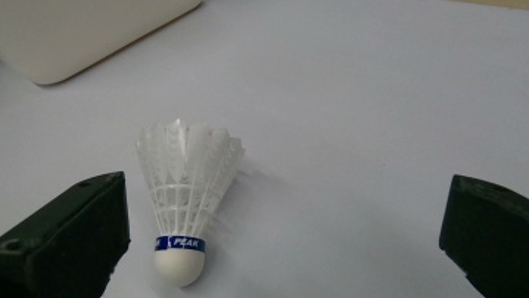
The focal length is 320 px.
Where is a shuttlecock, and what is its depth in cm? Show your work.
Position in the image: (186, 198)
Edges: (155, 248), (198, 124)
Apparent span = √((198 − 155)² + (248 − 124)²) = 131 px
Actual span ≈ 6.7 cm
Depth = focal length × actual span ÷ apparent span = 320 × 6.7 ÷ 131 = 16.4 cm
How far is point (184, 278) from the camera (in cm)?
15.5
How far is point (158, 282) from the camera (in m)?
0.170
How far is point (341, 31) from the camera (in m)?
0.321
